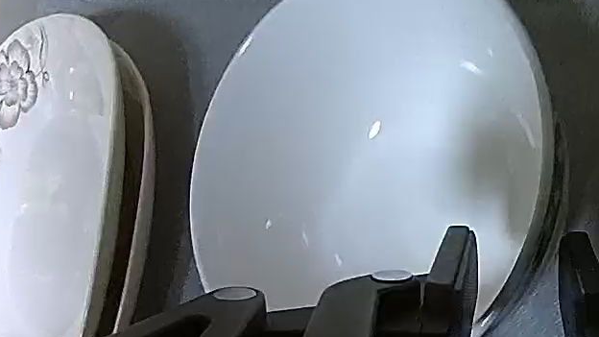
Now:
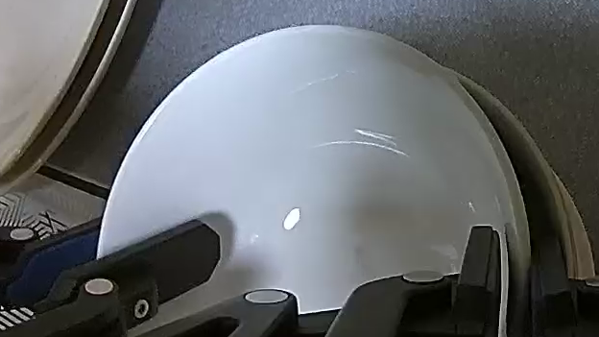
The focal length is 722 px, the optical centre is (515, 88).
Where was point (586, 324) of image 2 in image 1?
on the gripper
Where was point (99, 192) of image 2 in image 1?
out of view
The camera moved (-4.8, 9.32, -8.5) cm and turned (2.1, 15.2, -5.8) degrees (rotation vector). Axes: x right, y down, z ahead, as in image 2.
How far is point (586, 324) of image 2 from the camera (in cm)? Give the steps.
In image 1: it moves with the camera, so can't triangulate
Depth by eye ≈ 9.7 cm
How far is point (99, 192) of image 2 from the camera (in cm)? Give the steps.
In image 1: out of view, so can't triangulate
Depth by eye ≈ 29.1 cm
